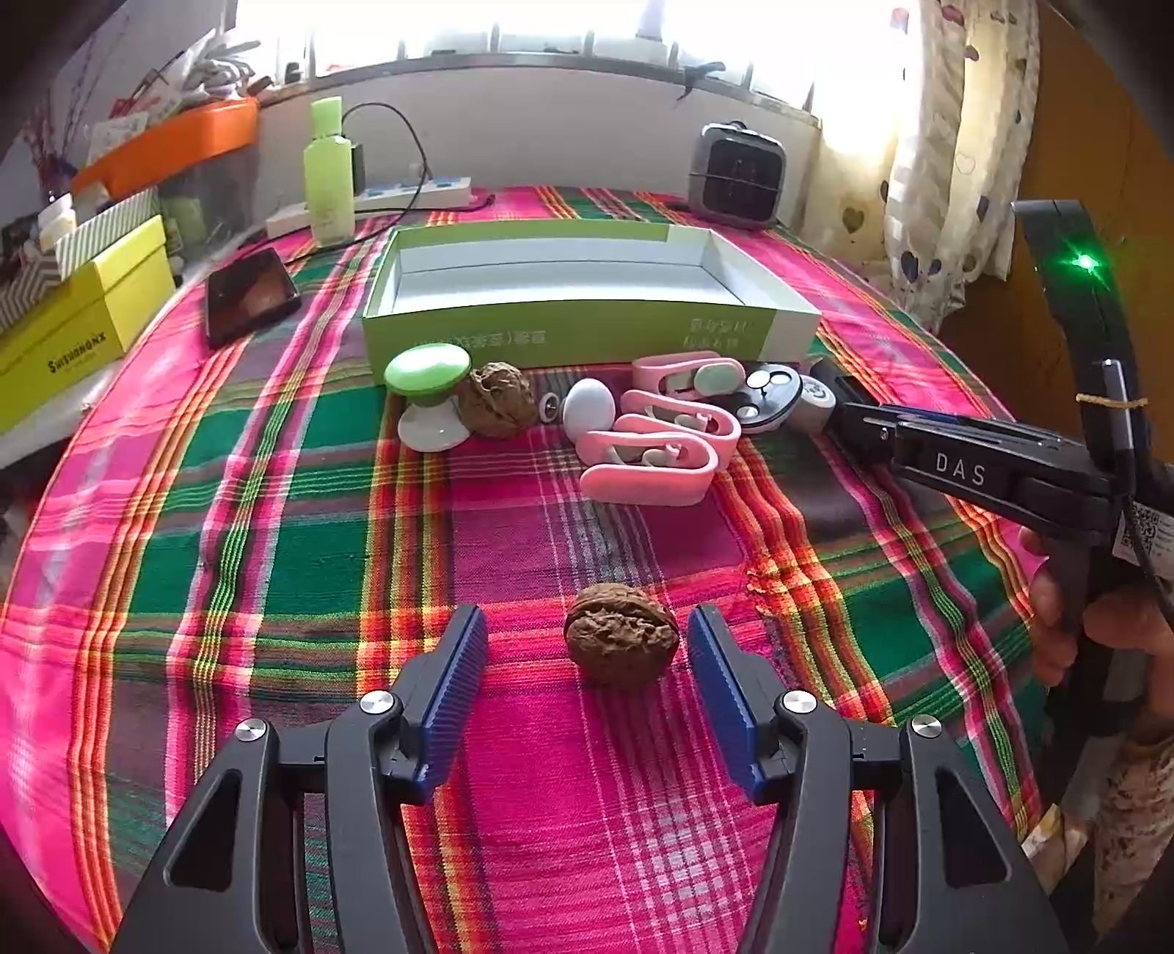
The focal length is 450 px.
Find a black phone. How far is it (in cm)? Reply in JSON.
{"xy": [250, 293], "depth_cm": 24.1}
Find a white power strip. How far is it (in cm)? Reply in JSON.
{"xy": [442, 194], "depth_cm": 40.1}
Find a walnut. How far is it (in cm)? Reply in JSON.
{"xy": [621, 637], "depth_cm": 10.2}
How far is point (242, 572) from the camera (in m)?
0.123
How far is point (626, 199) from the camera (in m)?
0.501
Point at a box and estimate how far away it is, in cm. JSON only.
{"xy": [540, 306], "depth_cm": 18.0}
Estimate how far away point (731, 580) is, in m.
0.142
